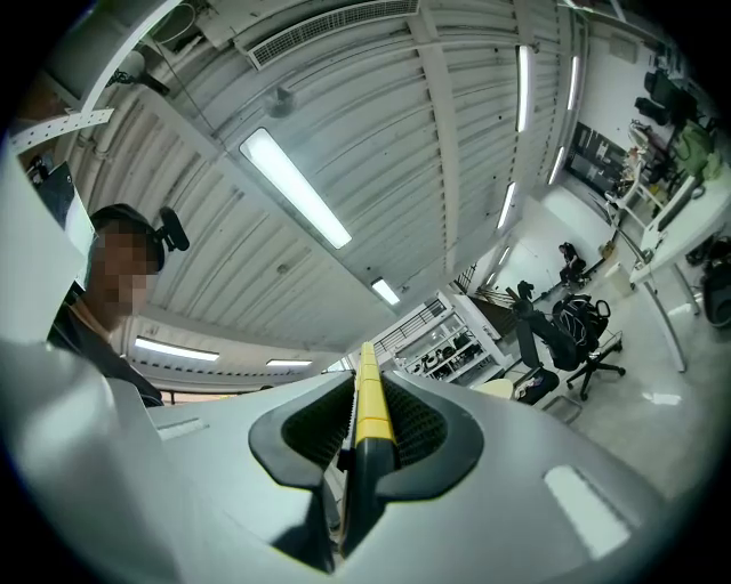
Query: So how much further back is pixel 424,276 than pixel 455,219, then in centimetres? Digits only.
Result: 159
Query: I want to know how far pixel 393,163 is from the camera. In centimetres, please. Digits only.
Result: 160
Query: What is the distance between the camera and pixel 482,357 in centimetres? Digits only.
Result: 334
